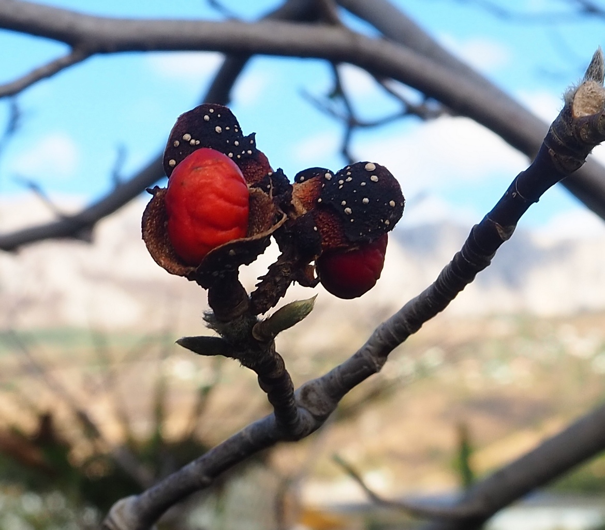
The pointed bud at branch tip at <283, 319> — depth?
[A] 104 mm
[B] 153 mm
[A] 104 mm
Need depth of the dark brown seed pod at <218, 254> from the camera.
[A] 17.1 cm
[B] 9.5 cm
[B] 9.5 cm
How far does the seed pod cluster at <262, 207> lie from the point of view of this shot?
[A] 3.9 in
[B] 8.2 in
[A] 3.9 in
